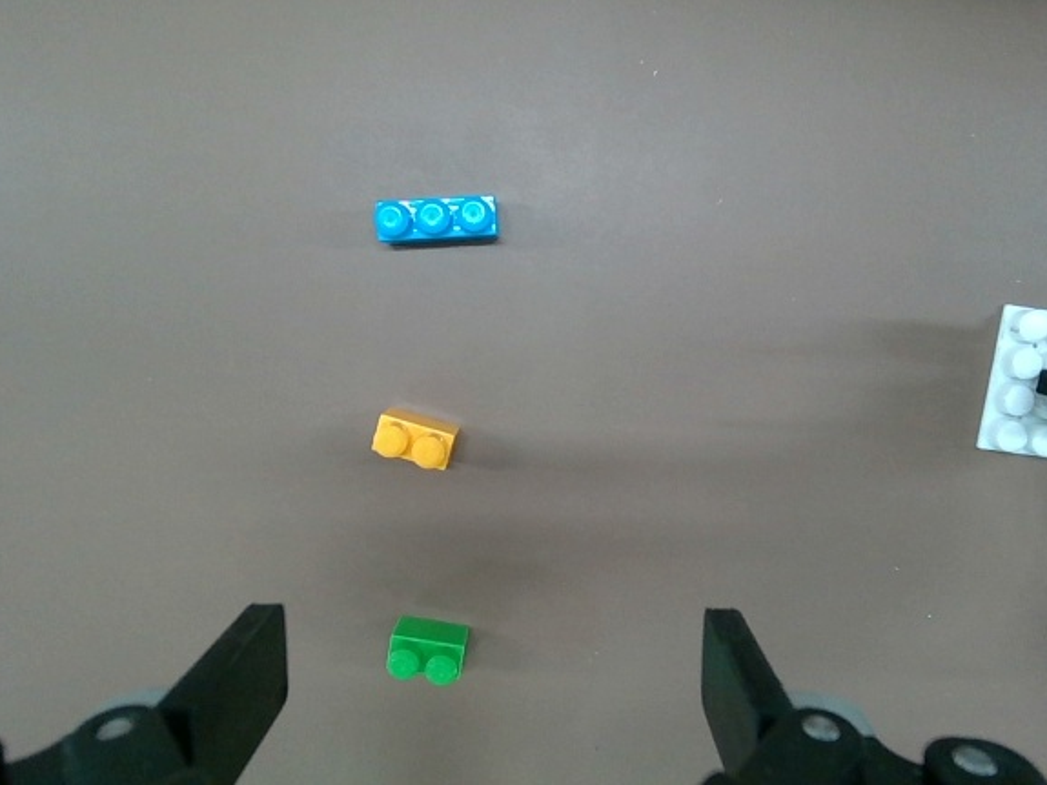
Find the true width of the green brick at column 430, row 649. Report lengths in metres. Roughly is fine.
~0.07 m
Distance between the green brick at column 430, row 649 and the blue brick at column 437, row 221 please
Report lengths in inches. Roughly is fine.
~14 in
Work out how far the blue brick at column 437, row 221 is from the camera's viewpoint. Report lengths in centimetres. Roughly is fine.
~54 cm
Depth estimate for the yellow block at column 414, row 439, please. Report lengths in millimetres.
~566 mm
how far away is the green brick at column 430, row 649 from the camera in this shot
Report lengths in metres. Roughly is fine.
~0.59 m
